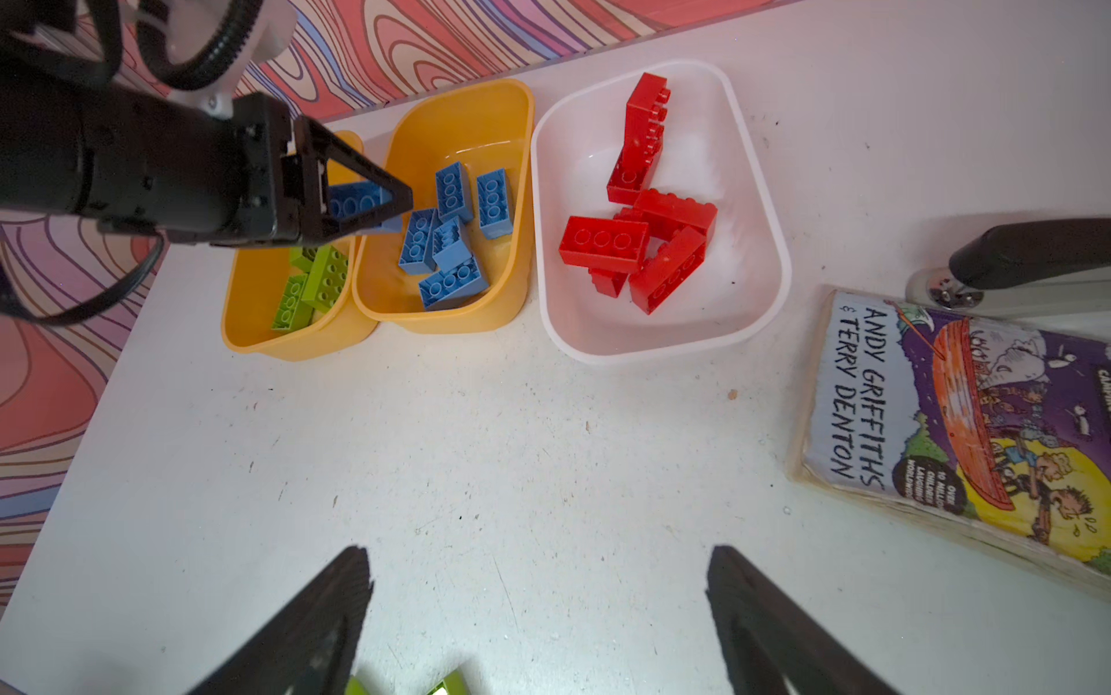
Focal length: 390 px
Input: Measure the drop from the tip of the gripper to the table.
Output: 8 in
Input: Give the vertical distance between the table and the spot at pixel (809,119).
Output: 0 in
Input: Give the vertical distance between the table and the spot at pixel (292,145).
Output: 8 in
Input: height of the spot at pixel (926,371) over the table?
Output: 1 in
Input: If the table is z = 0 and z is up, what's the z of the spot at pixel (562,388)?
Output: 0 in
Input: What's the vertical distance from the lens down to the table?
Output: 12 in
